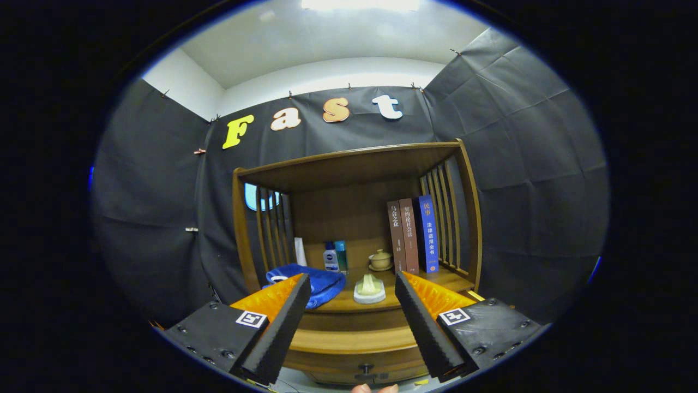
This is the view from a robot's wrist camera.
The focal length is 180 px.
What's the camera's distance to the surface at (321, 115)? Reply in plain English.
Around 118.6 centimeters.

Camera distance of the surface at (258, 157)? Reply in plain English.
111.9 centimeters from the camera.

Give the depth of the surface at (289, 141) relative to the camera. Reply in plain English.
Close to 115.0 centimeters.

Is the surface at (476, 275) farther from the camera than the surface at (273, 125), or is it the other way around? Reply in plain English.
The surface at (273, 125) is deeper.

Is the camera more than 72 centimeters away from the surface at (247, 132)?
Yes

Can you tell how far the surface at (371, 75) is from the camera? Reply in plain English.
About 128.3 centimeters.

